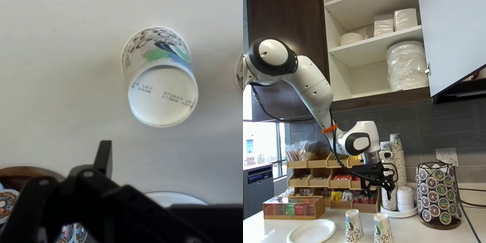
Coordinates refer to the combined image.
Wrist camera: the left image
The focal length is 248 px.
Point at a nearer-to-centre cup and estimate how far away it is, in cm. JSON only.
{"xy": [162, 96], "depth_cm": 21.1}
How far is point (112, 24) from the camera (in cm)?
29.1
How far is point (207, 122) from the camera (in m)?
0.35
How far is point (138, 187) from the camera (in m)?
0.41
